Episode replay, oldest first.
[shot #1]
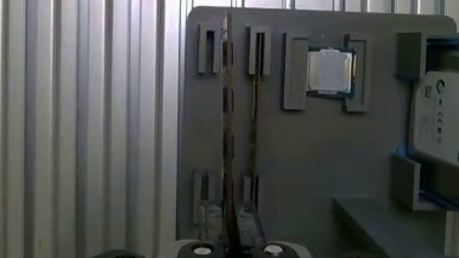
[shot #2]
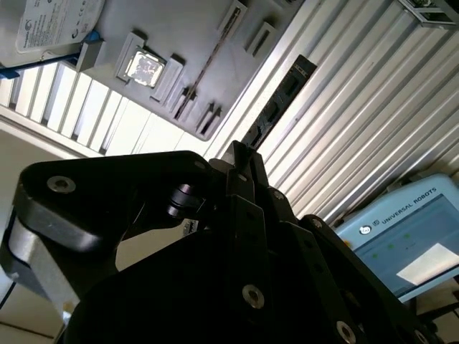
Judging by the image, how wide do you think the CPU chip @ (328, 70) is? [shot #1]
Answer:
0.032 m
